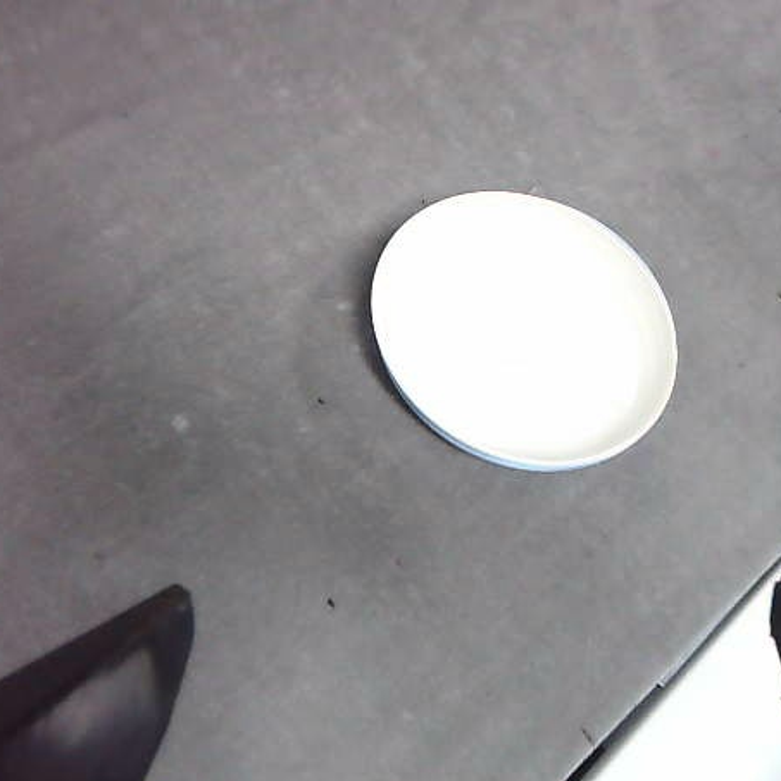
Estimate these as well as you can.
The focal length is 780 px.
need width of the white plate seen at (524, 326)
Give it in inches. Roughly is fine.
Just about 8 in.

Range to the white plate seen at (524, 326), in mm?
Around 517 mm.

